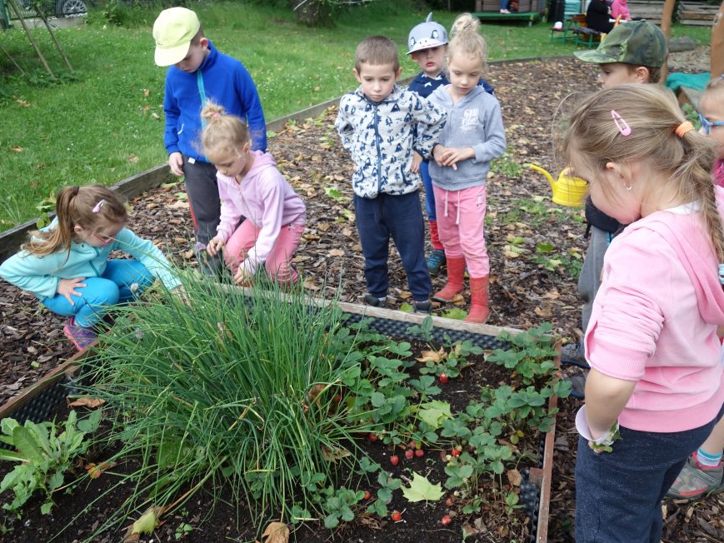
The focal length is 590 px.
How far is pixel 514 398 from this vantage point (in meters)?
2.30

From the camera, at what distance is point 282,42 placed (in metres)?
12.8

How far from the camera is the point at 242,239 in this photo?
3.39 metres

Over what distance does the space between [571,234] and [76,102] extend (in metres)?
6.32

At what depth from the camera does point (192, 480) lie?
218cm

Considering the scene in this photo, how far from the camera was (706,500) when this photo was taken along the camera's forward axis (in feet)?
8.08

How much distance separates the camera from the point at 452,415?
2468 millimetres

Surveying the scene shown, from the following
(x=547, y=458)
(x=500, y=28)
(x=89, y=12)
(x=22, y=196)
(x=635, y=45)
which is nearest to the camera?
(x=547, y=458)

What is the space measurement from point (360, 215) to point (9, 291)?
246cm

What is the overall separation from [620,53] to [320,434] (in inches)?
87.5

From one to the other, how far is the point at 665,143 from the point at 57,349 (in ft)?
10.9

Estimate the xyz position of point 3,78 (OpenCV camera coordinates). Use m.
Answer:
(-4.75, -2.56, 7.91)

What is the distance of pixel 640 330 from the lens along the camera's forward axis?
1.28 metres

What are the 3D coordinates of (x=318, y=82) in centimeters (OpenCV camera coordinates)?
(-70, -306, 958)

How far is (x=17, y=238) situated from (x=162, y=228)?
1.03m

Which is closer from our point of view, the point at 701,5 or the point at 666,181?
the point at 666,181

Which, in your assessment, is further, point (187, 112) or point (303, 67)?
point (303, 67)

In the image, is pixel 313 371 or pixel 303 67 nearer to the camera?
pixel 313 371

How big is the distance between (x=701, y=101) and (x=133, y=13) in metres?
13.7

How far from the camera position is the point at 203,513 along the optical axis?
213cm

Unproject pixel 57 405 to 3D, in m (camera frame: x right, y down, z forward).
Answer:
(-1.35, 0.59, 2.64)

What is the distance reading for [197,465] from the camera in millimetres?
2169

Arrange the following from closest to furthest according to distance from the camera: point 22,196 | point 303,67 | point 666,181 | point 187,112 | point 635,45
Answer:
point 666,181 < point 635,45 < point 187,112 < point 22,196 < point 303,67
